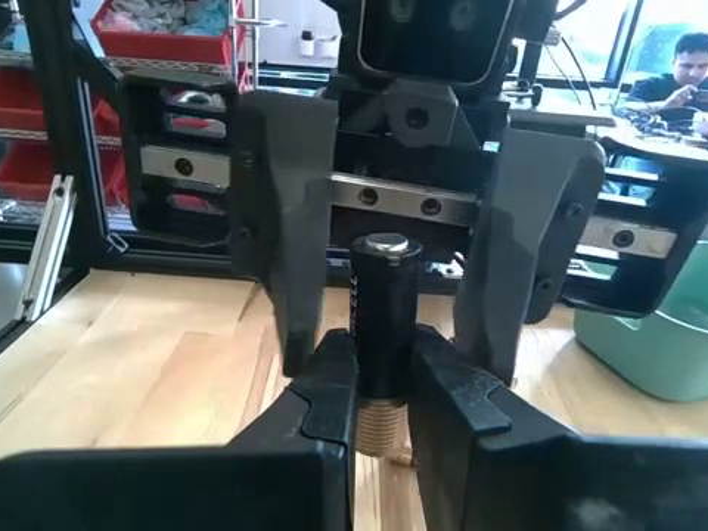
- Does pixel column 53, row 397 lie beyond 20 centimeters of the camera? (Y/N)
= Y.
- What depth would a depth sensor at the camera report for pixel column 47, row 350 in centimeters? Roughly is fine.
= 39
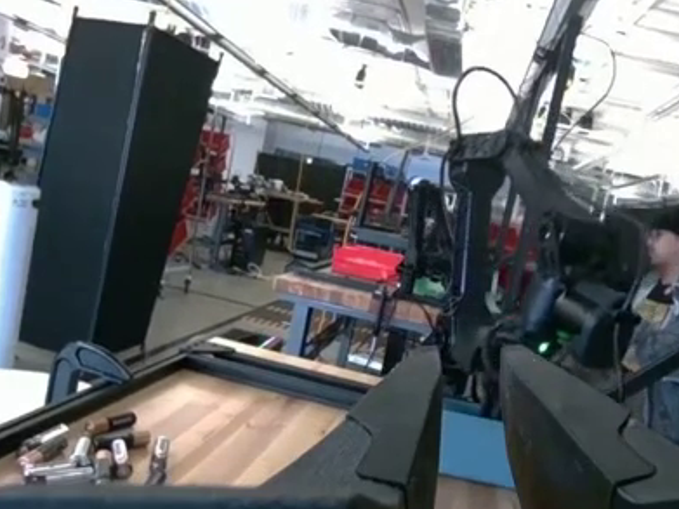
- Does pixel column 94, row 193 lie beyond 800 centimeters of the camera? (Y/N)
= N.
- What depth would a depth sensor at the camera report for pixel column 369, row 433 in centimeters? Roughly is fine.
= 7
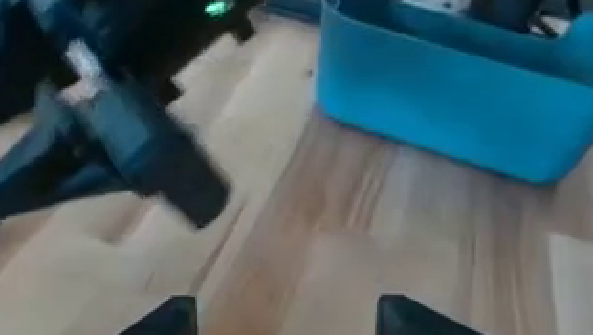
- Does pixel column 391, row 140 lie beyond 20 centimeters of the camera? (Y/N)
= Y.
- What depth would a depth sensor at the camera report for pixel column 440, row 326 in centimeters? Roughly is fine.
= 9
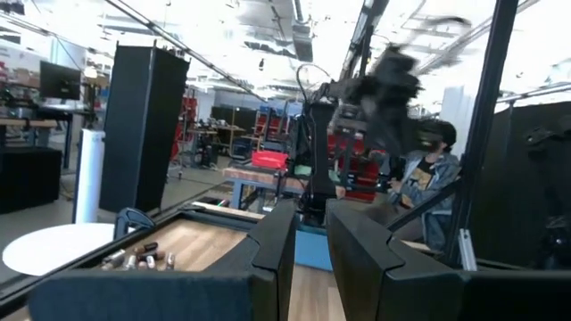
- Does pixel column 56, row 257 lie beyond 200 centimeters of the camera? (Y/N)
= N.
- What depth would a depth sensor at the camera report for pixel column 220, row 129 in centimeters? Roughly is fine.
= 574
